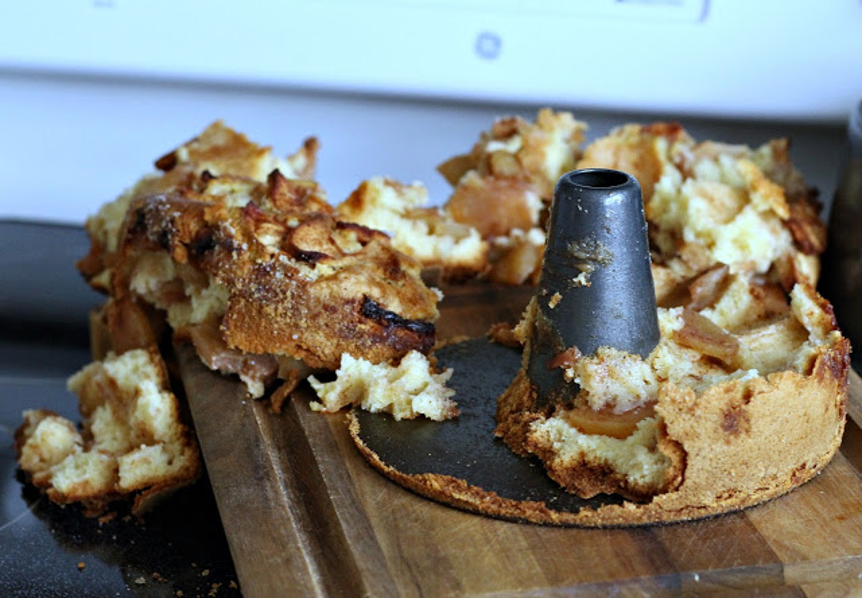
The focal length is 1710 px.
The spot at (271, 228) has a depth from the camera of 875 millimetres.
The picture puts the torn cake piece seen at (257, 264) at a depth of 856 millimetres.
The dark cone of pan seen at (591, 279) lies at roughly 778 millimetres from the camera.
